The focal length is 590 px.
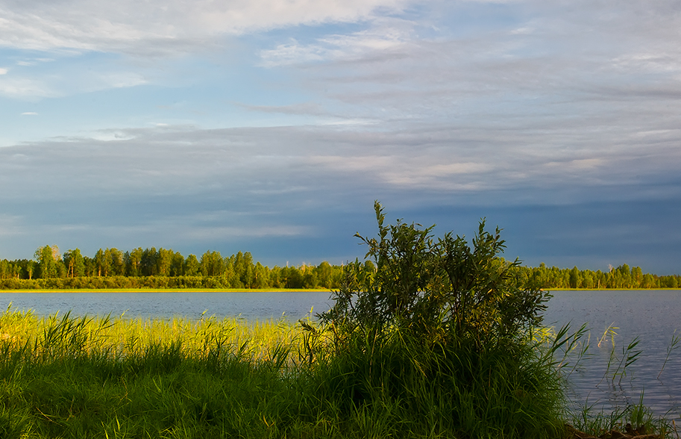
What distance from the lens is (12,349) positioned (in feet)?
34.0

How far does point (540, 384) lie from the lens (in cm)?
728

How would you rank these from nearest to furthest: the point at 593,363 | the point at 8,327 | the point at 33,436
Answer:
1. the point at 33,436
2. the point at 8,327
3. the point at 593,363

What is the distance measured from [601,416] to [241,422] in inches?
223

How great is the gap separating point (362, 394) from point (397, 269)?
65.2 inches

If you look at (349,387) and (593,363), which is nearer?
(349,387)

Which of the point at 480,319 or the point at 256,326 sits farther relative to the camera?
the point at 256,326

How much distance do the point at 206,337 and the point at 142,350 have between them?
1455 mm

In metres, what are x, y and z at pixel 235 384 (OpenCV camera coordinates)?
(-1.49, 2.34, 8.53)

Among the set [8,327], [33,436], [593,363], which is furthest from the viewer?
[593,363]

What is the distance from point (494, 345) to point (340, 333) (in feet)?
6.88

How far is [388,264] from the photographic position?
26.2 ft

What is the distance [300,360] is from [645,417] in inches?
263

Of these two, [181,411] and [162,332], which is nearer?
[181,411]

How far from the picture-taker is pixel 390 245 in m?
8.05

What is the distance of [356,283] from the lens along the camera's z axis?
824 centimetres

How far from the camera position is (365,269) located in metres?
8.14

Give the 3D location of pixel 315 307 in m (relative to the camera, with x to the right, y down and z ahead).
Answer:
(-1.98, 7.26, 48.90)

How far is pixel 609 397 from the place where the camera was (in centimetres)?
1458

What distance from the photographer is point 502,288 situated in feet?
24.6

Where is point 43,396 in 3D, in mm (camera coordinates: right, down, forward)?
(-3818, 2275, 7863)

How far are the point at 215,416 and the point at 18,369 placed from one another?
11.5ft

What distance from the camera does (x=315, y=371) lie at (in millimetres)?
8016
